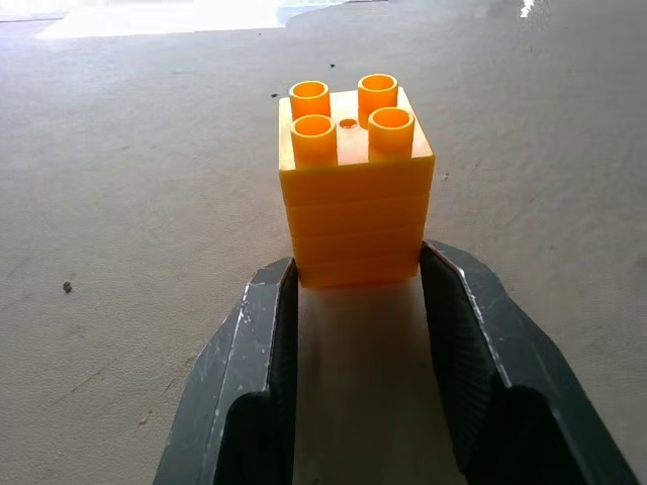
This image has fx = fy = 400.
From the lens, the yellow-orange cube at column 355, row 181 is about 3.6 inches away.
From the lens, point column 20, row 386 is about 3.8 inches away.
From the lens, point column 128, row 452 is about 3.3 inches away.
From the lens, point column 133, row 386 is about 3.7 inches away.
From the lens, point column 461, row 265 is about 3.5 inches away.
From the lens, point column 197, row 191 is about 5.8 inches away.
